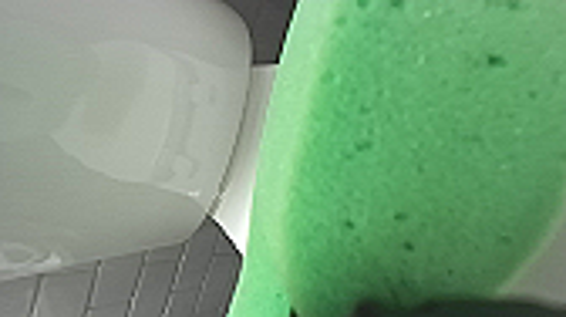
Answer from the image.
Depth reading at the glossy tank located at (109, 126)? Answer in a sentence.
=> It's roughly 28 cm from the lens.
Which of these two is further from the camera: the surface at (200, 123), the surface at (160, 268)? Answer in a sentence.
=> My answer is the surface at (160, 268).
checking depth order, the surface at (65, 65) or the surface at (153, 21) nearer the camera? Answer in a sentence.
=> I'd say the surface at (65, 65).
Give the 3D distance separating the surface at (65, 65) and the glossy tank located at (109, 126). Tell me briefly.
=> 6 cm or so.
